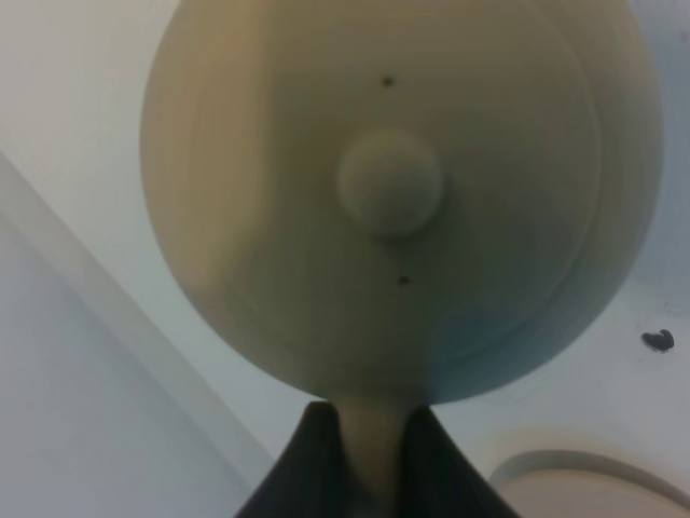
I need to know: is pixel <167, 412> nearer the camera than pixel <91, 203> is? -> No.
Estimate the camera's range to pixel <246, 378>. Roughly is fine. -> 36cm.
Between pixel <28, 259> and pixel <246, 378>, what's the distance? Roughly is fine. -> 14cm.
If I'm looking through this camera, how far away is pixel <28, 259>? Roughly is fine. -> 37cm.
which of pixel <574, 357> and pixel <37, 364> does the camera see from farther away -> Pixel <37, 364>.
